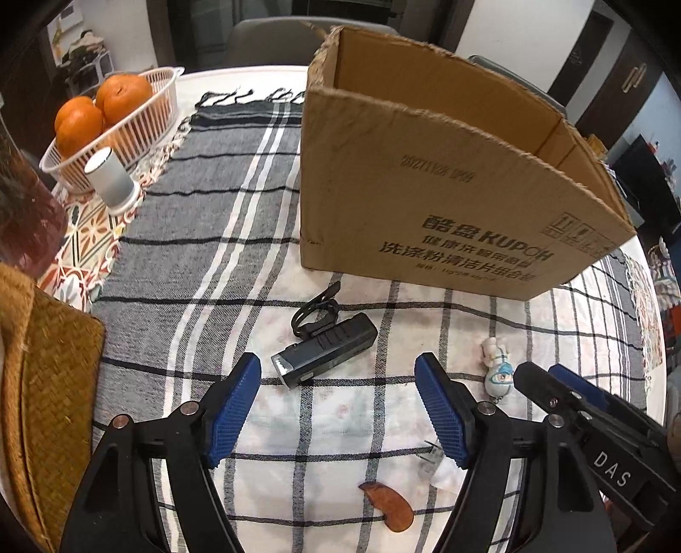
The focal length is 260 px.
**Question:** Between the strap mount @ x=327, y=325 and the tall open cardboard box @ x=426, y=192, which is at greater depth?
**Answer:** the strap mount

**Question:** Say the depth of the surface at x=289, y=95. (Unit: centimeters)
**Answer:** 32.2 cm

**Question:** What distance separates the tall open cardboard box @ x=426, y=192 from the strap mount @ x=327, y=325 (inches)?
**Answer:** 4.1 in

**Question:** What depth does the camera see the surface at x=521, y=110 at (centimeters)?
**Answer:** 15.7 cm

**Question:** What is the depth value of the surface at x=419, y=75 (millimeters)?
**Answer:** 158 mm

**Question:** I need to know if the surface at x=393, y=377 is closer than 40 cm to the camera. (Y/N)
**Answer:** Y

